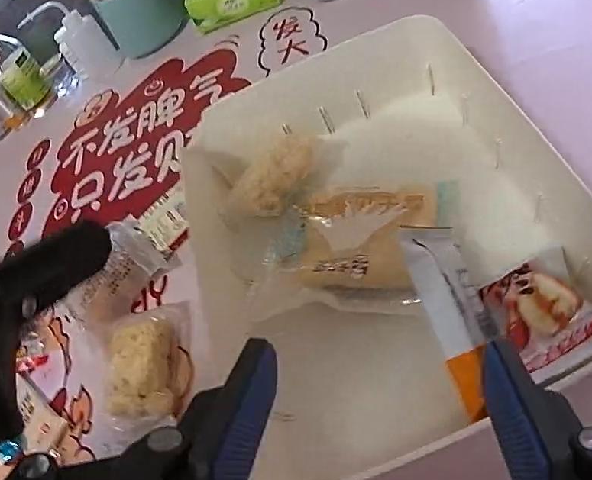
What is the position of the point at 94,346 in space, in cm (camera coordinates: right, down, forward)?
(-20.2, 10.4, 42.4)

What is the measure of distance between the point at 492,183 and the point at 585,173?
0.081 meters

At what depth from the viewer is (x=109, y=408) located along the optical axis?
34.9cm

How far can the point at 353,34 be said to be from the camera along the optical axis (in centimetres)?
51.8

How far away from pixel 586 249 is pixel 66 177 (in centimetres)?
61.8

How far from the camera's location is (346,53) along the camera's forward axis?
375mm

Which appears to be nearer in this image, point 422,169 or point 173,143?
point 422,169

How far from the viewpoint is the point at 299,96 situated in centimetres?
39.8

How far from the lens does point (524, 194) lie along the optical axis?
1.048 ft

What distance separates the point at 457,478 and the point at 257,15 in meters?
0.624

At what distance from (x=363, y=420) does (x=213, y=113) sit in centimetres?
27.4

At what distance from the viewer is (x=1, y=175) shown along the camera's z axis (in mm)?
701

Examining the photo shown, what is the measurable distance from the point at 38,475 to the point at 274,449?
22.4 cm

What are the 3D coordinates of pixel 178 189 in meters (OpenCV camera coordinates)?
(-0.121, -0.050, 0.464)

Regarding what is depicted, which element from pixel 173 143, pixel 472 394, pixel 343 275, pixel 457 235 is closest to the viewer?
pixel 472 394

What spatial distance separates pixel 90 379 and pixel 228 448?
1.249ft

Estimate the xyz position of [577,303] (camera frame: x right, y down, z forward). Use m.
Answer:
(0.153, 0.037, 0.223)

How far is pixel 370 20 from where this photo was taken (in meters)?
0.523

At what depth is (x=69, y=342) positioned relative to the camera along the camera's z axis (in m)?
0.440

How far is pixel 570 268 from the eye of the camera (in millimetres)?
282

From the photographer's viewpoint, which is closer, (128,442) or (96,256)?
(96,256)

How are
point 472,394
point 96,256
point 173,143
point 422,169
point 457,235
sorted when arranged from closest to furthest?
point 96,256, point 472,394, point 457,235, point 422,169, point 173,143

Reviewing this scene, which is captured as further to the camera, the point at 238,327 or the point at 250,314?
the point at 250,314
